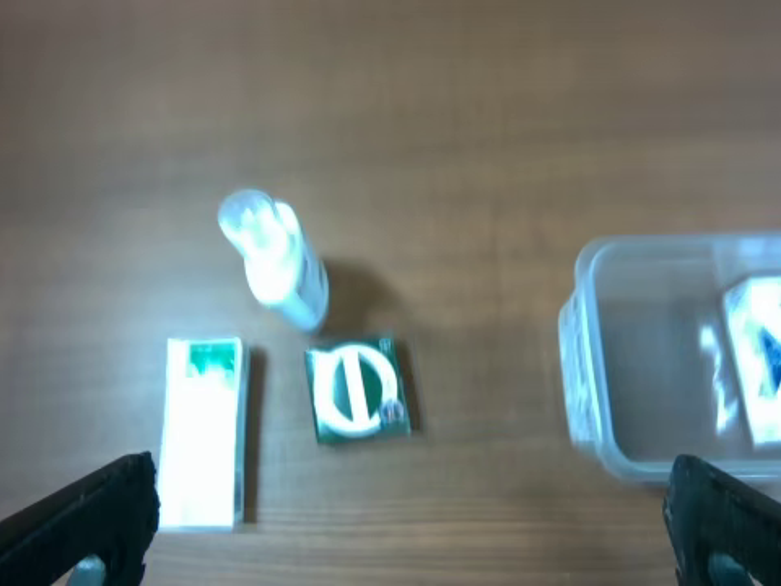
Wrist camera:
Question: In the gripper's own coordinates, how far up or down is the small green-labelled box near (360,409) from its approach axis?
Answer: 14.8 cm down.

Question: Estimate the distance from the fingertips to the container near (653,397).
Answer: 32.2 cm.

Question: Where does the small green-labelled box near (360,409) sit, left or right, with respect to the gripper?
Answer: Left.

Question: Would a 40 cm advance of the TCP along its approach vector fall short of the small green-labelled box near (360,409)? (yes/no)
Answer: No.

